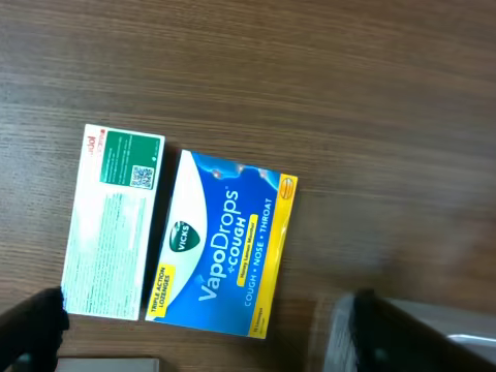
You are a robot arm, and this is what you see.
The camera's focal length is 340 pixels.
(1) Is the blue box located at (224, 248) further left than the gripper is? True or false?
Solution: false
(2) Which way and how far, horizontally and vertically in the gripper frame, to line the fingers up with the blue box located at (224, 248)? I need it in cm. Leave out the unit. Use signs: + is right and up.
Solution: 1.1, -5.9
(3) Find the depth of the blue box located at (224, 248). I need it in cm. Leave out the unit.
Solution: 21.7
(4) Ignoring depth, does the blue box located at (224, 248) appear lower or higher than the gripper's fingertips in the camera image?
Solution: higher
